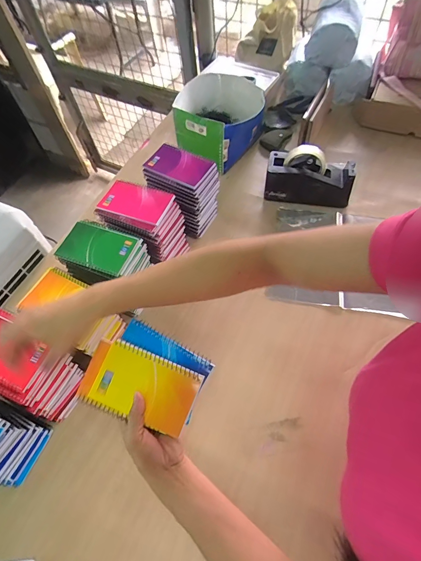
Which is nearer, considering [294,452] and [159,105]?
[294,452]

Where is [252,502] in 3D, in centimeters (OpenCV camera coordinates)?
(6.5, 34.7, 49.8)

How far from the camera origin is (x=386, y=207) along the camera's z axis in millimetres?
823

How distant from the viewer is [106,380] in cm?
42.1

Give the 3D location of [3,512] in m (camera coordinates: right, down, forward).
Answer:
(-0.334, 0.374, 0.512)

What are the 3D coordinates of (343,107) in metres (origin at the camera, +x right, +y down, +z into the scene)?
(0.459, -0.600, 1.108)

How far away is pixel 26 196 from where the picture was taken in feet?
6.486

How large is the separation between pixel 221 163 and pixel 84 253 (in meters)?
0.485

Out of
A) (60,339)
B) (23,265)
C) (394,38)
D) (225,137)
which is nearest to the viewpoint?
(60,339)

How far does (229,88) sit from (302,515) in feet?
3.401

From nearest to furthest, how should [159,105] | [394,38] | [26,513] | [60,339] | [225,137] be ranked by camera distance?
[60,339]
[26,513]
[225,137]
[394,38]
[159,105]

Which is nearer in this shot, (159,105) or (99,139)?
(159,105)

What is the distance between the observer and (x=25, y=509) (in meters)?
0.512

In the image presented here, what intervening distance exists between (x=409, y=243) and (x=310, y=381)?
0.381 metres

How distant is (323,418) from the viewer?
0.559 metres

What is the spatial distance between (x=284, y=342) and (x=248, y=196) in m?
0.424

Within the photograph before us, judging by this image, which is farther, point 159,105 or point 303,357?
point 159,105

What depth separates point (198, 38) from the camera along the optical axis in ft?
4.032

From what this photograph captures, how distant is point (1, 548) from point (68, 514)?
0.337 ft

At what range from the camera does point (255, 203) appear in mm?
838

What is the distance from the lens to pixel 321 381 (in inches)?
22.98

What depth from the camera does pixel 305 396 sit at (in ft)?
1.896

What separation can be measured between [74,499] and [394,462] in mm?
506
